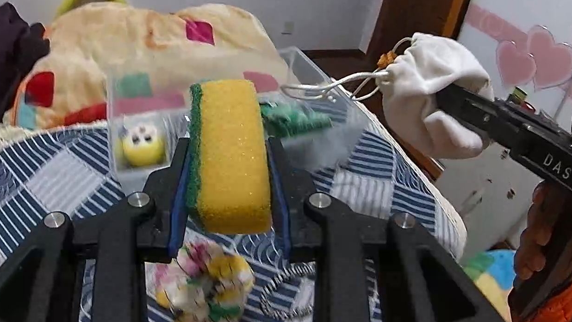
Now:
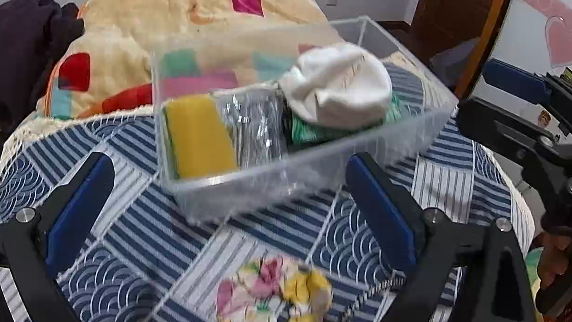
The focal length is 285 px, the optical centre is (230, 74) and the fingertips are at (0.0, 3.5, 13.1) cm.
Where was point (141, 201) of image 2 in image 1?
[97, 196]
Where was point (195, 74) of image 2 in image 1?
[148, 95]
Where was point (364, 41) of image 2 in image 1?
[294, 69]
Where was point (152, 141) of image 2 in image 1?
[105, 148]
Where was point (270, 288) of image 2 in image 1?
[198, 266]
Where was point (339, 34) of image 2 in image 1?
[285, 62]
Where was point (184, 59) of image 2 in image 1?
[138, 81]
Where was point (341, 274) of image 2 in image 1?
[262, 261]
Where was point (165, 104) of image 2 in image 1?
[118, 119]
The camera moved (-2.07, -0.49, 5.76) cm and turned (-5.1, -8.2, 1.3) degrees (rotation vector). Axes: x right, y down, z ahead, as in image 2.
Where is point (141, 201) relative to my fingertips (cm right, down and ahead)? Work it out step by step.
Same point in image 1: (97, 196)
Lens distortion: too large to triangulate
Estimated depth ≈ 21.6 cm
Right of the camera ≈ -7.5 cm
Down from the camera ≈ 10.7 cm
Offset = (right, down, depth) - fingertips = (-7.5, 10.7, 21.6) - (0.0, 3.5, 13.1) = (-7.5, 7.2, 8.5) cm
If I closed now, would that point be between the fingertips? no
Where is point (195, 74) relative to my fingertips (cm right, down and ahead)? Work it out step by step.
Same point in image 1: (148, 95)
Lens distortion: small
Without the rotation = (148, 95) rotated by (5.1, 8.2, -1.3) degrees = (191, 71)
Shift in x = 191 - 195 = -4 px, too small to triangulate
Estimated depth ≈ 30.3 cm
Right of the camera = (x - centre x) * depth / focal length = (195 - 230) * 30.3 / 285 = -3.7 cm
Down from the camera = (y - centre y) * depth / focal length = (74 - 74) * 30.3 / 285 = 0.0 cm
Offset = (right, down, depth) - fingertips = (-3.7, 0.0, 30.3) - (0.0, 3.5, 13.1) = (-3.7, -3.5, 17.2) cm
If I closed now, would that point be between the fingertips? no
